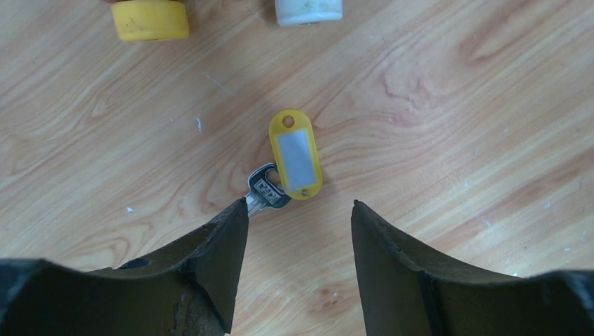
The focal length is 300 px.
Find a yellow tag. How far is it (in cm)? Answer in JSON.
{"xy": [295, 156], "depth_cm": 15.6}
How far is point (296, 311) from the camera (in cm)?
20.1
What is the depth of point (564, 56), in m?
0.15
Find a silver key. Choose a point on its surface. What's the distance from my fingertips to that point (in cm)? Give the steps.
Where the fingertips would meet: at (299, 206), depth ≈ 14.9 cm
Silver key: at (266, 192), depth ≈ 16.4 cm
Ahead = object depth - fingertip depth = 16.4 - 14.9 = 1.5 cm
Right of the fingertips ≈ -1.8 cm
Down from the fingertips ≈ -0.6 cm
Straight-line distance = sqrt(ahead^2 + right^2 + down^2) = sqrt(1.5^2 + (-1.8)^2 + (-0.6)^2) = 2.4 cm
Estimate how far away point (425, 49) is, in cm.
14.4
